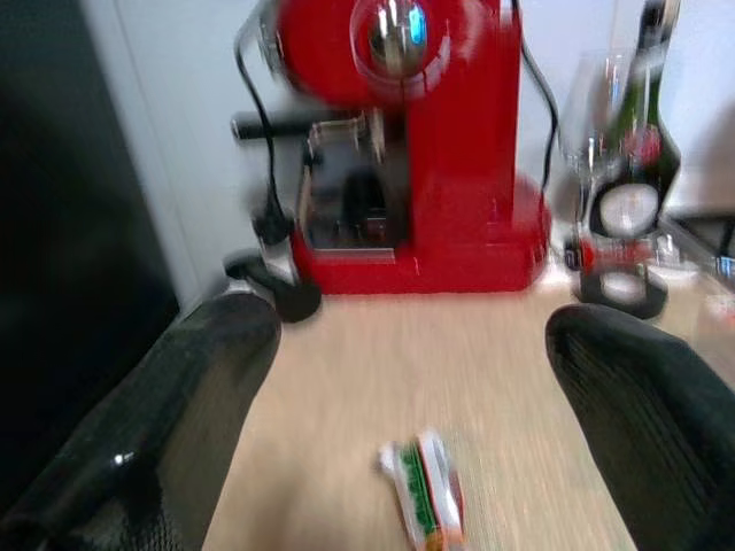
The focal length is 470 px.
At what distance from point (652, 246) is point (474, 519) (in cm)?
39.0

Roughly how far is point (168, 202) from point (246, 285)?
193 millimetres

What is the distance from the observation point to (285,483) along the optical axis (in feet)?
0.939

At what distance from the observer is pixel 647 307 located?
1.335 ft

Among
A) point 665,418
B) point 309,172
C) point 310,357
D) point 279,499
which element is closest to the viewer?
point 665,418

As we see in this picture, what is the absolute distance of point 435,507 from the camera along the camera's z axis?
0.265 meters

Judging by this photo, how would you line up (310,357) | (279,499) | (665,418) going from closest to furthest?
(665,418), (279,499), (310,357)

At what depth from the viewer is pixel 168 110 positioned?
584mm

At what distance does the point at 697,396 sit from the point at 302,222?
464 millimetres

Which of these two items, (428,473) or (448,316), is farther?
(448,316)

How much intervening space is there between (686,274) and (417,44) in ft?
1.135

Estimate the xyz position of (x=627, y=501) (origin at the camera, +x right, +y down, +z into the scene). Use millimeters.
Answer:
(41, 36, 75)

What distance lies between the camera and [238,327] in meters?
0.082

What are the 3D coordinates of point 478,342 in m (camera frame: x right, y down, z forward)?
(0.090, 0.057, 0.397)

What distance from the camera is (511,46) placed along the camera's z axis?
1.173ft

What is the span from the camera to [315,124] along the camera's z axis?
46.8 centimetres

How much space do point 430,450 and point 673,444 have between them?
0.251 metres

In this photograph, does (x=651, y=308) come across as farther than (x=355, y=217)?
No

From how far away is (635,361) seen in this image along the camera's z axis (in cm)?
7.2

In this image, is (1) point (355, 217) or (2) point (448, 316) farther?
(1) point (355, 217)

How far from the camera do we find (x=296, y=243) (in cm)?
49.8

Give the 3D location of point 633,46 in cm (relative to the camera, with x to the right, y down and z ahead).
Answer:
(26.5, -23.3, 47.2)

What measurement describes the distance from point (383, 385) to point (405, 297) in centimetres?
12.7
